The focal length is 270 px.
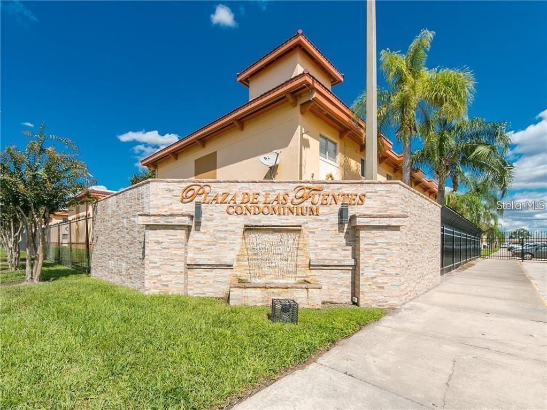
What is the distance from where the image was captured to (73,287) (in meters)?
8.52

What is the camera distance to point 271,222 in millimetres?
8023

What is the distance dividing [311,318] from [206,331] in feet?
7.49

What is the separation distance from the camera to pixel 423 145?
1530 cm

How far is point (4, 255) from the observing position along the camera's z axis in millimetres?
23906

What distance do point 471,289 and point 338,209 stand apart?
21.6ft

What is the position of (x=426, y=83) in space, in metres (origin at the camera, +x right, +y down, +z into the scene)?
(6.52, -5.20, 11.53)

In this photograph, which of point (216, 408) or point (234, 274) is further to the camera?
point (234, 274)

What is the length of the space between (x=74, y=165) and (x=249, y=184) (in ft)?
23.9

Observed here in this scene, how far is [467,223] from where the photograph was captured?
18391 mm

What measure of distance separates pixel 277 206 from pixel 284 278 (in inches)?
84.4

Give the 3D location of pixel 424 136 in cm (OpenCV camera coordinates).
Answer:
(747, -338, 1335)

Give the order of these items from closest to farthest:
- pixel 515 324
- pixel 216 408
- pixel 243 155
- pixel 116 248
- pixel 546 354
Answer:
pixel 216 408, pixel 546 354, pixel 515 324, pixel 116 248, pixel 243 155

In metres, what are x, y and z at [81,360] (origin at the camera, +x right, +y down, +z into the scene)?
(-2.71, 2.19, 3.81)

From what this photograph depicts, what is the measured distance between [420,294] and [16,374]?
9.99 m

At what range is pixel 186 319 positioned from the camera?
18.0ft

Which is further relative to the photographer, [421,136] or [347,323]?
[421,136]

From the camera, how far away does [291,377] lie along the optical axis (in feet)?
12.1

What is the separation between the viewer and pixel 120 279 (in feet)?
31.5

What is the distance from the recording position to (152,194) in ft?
26.8

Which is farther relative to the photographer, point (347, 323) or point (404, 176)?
point (404, 176)

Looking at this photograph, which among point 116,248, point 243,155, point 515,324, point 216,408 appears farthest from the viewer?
point 243,155

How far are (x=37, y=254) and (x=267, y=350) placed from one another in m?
10.8
